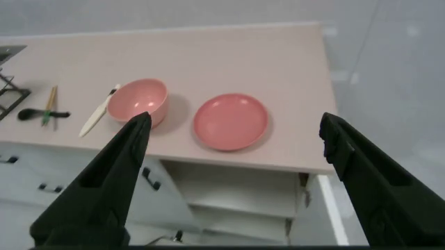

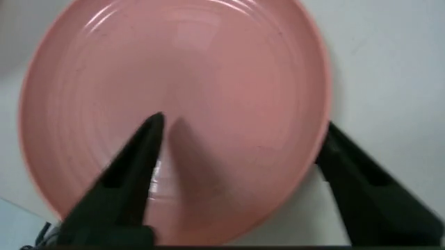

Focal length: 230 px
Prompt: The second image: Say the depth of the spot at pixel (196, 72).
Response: 14.1 cm.

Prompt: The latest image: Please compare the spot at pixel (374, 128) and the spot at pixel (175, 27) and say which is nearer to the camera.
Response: The spot at pixel (374, 128).

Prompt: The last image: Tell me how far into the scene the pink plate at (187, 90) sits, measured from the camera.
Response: 14.1 cm.

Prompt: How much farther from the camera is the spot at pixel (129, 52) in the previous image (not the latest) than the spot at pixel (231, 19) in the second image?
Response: 69.8 cm.

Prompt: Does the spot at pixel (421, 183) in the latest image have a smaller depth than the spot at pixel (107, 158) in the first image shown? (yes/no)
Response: No.

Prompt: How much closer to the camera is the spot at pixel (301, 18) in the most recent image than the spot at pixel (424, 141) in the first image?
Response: 103.7 cm.

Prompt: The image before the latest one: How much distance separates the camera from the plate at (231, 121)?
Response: 53.5 cm.

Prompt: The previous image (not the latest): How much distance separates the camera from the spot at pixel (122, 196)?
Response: 8.8 cm.

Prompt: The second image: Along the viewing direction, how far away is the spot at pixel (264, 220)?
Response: 11.2 cm.

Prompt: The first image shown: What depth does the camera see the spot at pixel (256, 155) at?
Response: 46.1 cm.

